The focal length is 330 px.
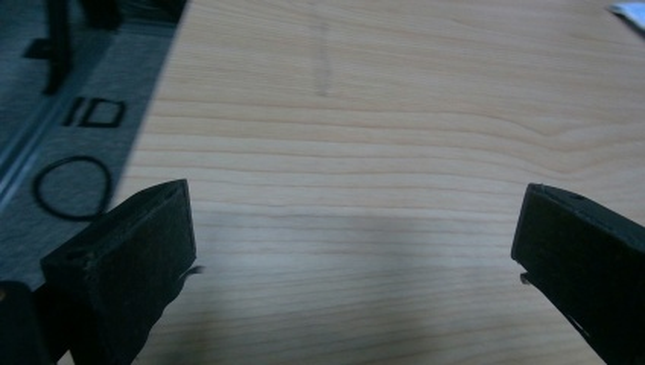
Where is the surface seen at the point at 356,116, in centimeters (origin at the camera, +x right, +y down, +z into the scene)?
(1.7, -3.2, 16.1)

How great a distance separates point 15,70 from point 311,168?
1344mm

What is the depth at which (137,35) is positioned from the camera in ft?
3.903

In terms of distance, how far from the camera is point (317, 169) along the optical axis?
0.142 meters

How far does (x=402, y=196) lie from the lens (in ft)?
0.459

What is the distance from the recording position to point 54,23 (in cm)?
105.2

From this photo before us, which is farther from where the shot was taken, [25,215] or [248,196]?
[25,215]

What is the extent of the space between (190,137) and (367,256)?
9.2 centimetres

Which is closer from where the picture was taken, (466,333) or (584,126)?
(466,333)

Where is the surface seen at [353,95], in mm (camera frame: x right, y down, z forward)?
(16, -46, 172)

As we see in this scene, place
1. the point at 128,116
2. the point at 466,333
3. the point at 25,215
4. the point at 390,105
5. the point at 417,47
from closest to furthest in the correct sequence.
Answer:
1. the point at 466,333
2. the point at 390,105
3. the point at 417,47
4. the point at 25,215
5. the point at 128,116

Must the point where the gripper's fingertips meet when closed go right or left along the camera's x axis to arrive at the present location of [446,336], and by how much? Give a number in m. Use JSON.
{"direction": "right", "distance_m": 0.033}

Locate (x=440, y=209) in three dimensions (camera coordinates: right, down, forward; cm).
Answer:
(5.0, 1.1, 13.9)

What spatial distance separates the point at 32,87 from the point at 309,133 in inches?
49.19

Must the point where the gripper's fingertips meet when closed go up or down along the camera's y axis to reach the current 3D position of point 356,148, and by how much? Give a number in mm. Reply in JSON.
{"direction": "up", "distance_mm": 23}

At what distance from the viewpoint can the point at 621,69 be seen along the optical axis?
221 millimetres

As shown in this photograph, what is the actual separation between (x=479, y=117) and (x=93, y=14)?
1520 millimetres

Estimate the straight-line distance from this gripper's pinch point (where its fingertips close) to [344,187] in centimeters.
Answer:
2.6

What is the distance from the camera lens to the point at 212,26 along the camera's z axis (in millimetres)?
191

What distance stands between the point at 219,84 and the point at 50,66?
4.117 ft

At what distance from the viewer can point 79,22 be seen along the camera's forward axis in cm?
118.5

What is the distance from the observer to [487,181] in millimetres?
149

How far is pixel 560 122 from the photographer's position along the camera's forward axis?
18.2cm

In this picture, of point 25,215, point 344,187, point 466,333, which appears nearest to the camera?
point 466,333

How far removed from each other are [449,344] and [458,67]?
0.513ft

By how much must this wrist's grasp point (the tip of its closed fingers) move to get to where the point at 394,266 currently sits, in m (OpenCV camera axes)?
(0.018, 0.025, 0.013)
